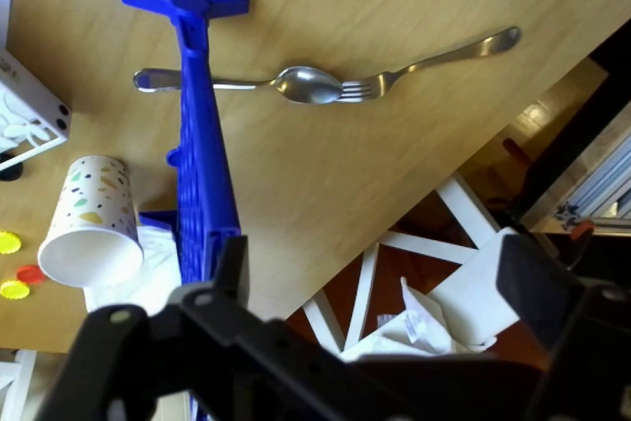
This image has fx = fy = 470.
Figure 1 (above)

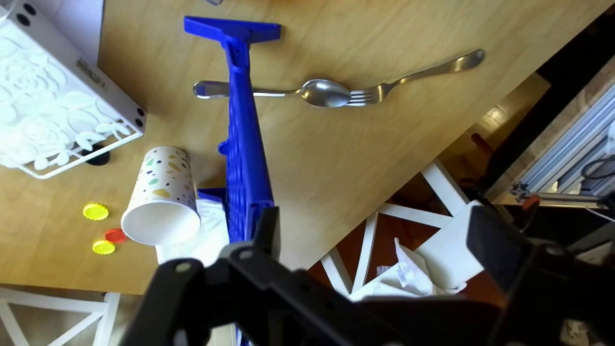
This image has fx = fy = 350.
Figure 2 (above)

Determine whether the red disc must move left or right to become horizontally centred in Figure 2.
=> right
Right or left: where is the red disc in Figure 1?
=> left
